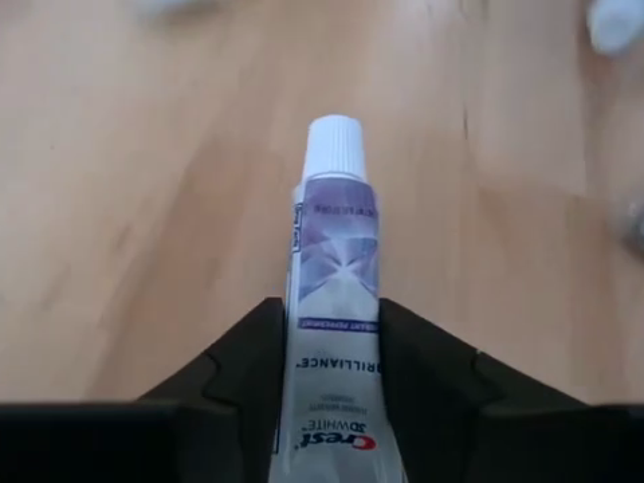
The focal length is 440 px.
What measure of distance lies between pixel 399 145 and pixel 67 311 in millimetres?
120

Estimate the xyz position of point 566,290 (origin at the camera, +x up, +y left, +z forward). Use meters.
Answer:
(-0.015, -0.077, 0.142)

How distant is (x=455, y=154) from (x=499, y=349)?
0.235 feet

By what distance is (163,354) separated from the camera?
110 millimetres

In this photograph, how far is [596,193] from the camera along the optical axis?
6.49 inches

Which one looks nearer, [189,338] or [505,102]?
[189,338]

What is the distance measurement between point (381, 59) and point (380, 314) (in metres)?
0.125

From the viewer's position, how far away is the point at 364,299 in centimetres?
9.8

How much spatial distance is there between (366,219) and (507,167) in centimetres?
8.4

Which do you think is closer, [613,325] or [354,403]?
[354,403]

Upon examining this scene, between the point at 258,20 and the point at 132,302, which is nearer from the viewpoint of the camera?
the point at 132,302

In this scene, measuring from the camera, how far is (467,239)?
14.5cm

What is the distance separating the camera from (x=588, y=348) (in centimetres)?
13.3

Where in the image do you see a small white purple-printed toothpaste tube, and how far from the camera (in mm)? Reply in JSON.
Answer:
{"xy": [329, 255], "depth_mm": 101}

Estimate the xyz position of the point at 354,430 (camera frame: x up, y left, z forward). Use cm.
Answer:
(-3.8, -0.6, 8.8)

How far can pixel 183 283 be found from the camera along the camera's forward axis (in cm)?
12.1

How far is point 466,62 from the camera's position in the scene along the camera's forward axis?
0.190 metres

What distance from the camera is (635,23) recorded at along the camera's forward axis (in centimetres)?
19.0
